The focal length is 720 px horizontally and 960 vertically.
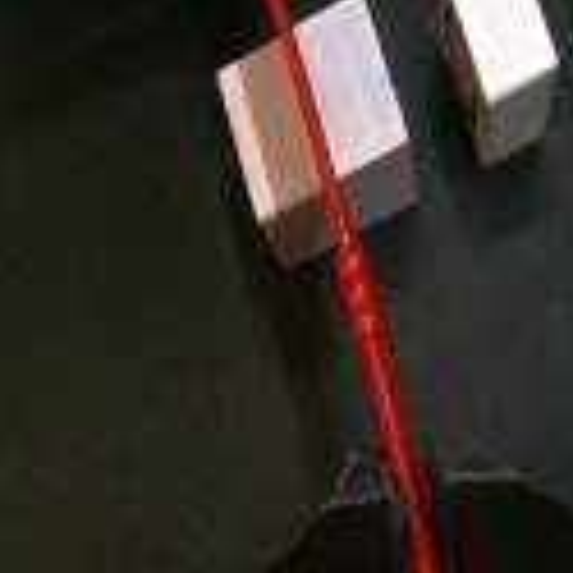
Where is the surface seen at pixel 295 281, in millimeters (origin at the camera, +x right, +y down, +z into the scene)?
(3, -1, 228)

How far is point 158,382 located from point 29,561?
54 mm

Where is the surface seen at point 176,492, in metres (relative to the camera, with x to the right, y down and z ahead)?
(-0.032, 0.046, 0.220)

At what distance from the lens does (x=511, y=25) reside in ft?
0.629

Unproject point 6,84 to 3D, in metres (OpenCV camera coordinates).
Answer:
(-0.094, -0.051, 0.267)

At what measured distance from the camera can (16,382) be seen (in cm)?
24.0

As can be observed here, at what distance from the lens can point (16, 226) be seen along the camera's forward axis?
0.831 feet

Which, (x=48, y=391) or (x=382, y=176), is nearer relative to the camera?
(x=382, y=176)

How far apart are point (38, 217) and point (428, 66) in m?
0.133

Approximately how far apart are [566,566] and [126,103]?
0.677ft

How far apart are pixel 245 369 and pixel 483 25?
0.103 meters

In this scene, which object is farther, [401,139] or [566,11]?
[566,11]

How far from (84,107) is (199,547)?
11.9 cm

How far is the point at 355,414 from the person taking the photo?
8.43 inches

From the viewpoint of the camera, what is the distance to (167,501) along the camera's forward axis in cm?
22.0

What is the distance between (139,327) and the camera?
23.5 centimetres

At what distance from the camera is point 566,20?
0.229 metres

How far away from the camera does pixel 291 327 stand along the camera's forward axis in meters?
0.225

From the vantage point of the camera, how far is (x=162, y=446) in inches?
8.84

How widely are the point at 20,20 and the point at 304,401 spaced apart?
0.146m
